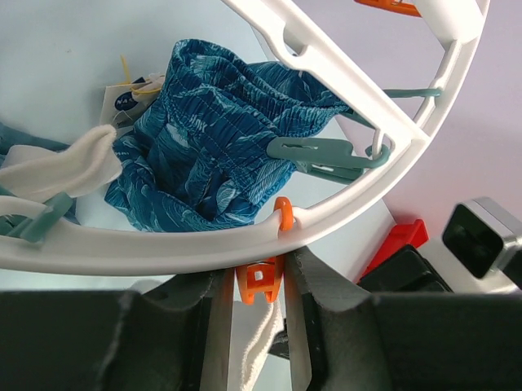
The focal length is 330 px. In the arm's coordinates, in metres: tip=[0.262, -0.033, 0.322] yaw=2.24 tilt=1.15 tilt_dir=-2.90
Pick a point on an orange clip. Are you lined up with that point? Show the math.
Orange clip: pixel (261, 281)
Going straight down, the gripper lands at: (260, 236)
Error right in the image ≈ -0.018 m
Error up in the image ≈ -0.016 m
Image right, in the arm's axes = (cos(yaw), sin(yaw)) = (cos(2.24), sin(2.24)) = (-0.620, 0.784)
Image up, in the arm's axes = (-sin(yaw), cos(yaw)) = (-0.784, -0.620)
Move = error right × image right + error up × image up = -0.018 × (-0.620, 0.784) + (-0.016) × (-0.784, -0.620) = (0.024, -0.004) m
New position = tip + move = (0.262, -0.033) + (0.024, -0.004) = (0.286, -0.037) m
Distance to move = √(0.024² + (-0.004)²) = 0.024 m
Lined up (within 0.02 m)? 0.024 ≥ 0.02, so no
